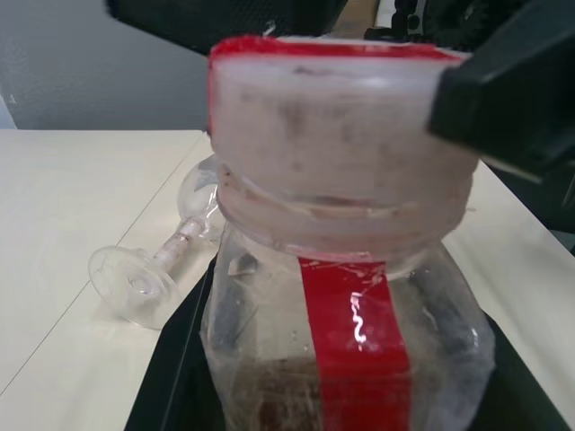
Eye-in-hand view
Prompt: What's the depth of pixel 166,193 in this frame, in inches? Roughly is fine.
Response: Roughly 16 inches.

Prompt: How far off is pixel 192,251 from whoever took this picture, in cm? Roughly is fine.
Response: Roughly 30 centimetres.

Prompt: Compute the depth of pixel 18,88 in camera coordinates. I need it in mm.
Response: Roughly 644 millimetres.

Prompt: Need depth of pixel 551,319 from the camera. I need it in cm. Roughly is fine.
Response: Roughly 24 centimetres.

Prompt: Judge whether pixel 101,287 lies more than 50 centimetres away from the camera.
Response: No.

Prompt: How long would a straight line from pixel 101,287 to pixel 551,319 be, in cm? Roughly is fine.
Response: Roughly 32 centimetres.

